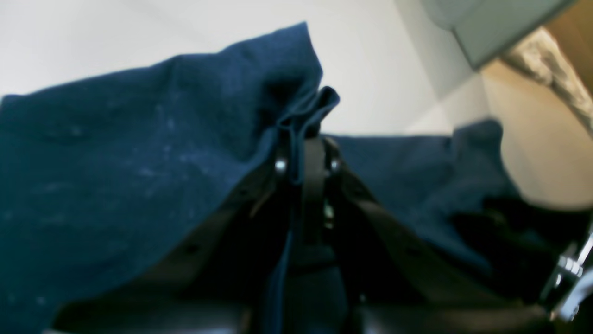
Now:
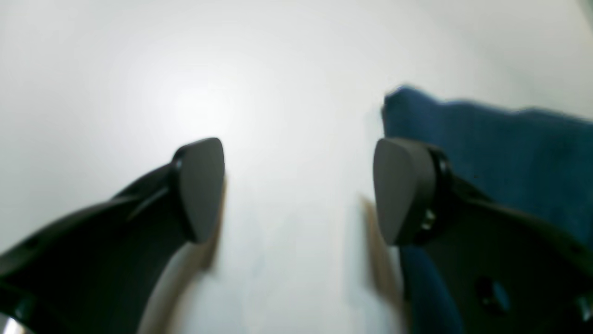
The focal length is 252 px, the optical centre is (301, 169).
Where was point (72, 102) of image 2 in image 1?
out of view
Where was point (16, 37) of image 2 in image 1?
out of view
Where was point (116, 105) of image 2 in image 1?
out of view
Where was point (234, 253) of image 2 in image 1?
out of view
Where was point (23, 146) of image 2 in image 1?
out of view
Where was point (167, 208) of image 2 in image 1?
on the gripper
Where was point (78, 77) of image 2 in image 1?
out of view
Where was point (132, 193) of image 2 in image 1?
on the gripper
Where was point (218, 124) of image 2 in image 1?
out of view
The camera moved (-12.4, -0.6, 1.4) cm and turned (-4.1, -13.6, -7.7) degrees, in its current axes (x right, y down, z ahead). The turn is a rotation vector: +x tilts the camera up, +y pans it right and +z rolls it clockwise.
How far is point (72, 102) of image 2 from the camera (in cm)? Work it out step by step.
Match in image 1: out of view, so can't triangulate
Estimated depth ≈ 12.4 cm
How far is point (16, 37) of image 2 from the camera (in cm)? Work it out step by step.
Match in image 1: out of view, so can't triangulate
Estimated depth ≈ 12.7 cm
